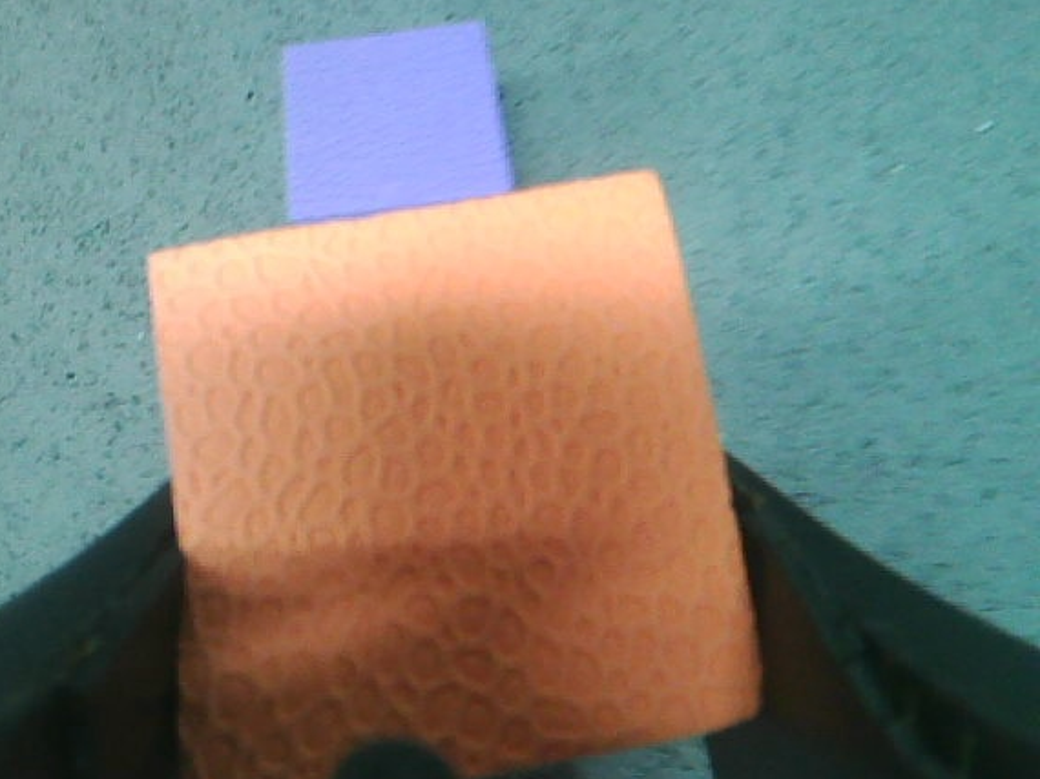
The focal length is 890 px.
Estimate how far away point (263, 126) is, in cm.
32.5
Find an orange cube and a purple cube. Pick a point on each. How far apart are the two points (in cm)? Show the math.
Orange cube: at (447, 477), depth ≈ 9.3 cm
Purple cube: at (396, 117), depth ≈ 24.8 cm
Offset across the image ≈ 7.2 cm
Depth offset = 24.8 - 9.3 = 15.5 cm
Distance = √(offset across the image² + depth offset²) = √(7.2² + 15.5²) = 17.1 cm
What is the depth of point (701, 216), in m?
0.296
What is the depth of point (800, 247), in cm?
28.8
